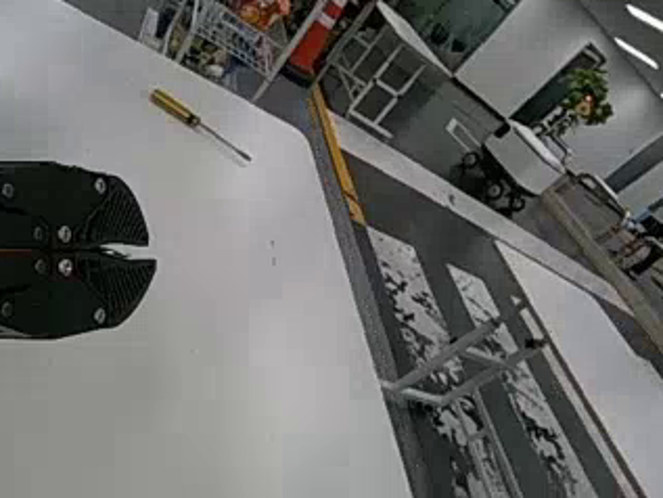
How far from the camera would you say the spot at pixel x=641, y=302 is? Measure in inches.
216.6

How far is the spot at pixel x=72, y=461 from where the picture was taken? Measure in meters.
0.309

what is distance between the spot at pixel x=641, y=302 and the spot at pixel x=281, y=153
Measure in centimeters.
598.4

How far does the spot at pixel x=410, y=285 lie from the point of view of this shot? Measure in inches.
97.1

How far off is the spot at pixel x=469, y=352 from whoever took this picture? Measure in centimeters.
158.7

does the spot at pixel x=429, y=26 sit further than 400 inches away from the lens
no

